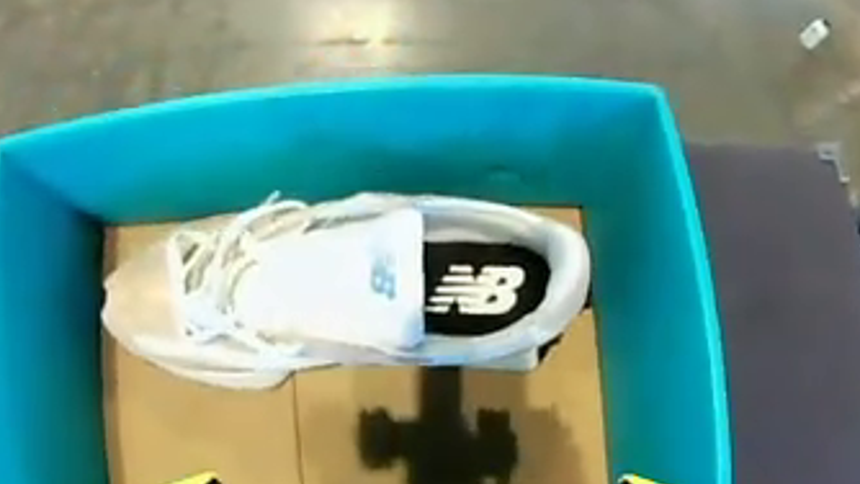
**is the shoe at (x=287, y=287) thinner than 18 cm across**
yes

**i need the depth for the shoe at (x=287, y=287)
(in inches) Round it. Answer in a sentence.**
In this image, the depth of the shoe at (x=287, y=287) is roughly 10 in.

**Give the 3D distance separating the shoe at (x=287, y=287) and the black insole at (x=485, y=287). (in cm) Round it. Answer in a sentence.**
A straight line from the shoe at (x=287, y=287) to the black insole at (x=485, y=287) would be 12 cm long.

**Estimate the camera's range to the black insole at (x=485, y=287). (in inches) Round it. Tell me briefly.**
The black insole at (x=485, y=287) sits 13 in from the camera.

